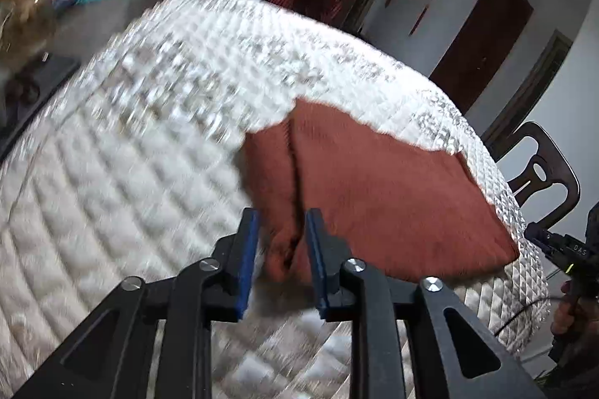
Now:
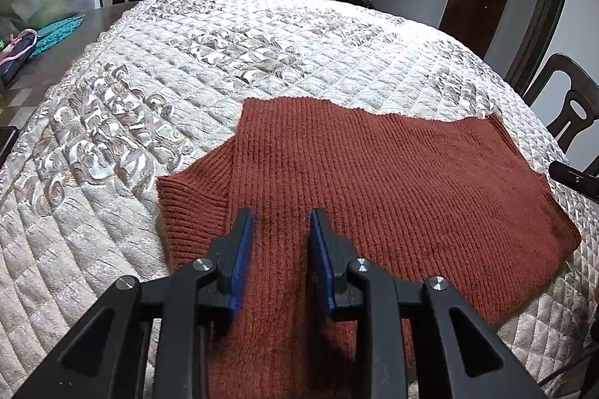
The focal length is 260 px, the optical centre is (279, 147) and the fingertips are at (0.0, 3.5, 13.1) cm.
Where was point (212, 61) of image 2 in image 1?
[260, 61]
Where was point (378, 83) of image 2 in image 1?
[378, 111]
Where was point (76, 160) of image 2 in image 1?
[153, 104]
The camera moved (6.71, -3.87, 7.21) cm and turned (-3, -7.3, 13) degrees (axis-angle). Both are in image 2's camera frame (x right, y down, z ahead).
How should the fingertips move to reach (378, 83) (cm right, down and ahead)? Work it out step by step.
Same point in image 1: (378, 111)
Lens distortion: small
Corrected for the turn = (378, 111) rotated by (3, 7.3, -13) degrees = (406, 68)
Parallax in x = 406 - 378 = 28 px
Pixels from centre = 406 - 279 = 127 px
Depth = (focal length * move right - pixels from centre * move ahead) / parallax = (260 * 6.71 - 127 * 7.21) / 28 = (1744.6 - 915.67) / 28 = 828.93 / 28 = 29.6 cm
Right of the camera: about 12.2 cm
Down from the camera: about -7.9 cm
From the fingertips = (right, down, depth) - fingertips = (12.2, -7.9, 29.6) - (0.0, 3.5, 13.1) = (12.2, -11.4, 16.5) cm
Would closing now pinch that exact spot? no
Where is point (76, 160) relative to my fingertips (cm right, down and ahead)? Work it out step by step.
Same point in image 1: (153, 104)
Lens distortion: too large to triangulate
Depth: about 16.1 cm
Right of the camera: about -16.3 cm
Down from the camera: about 1.1 cm
From the fingertips = (right, down, depth) - fingertips = (-16.3, 1.1, 16.1) - (0.0, 3.5, 13.1) = (-16.3, -2.4, 3.0) cm
Would closing now pinch that exact spot? no
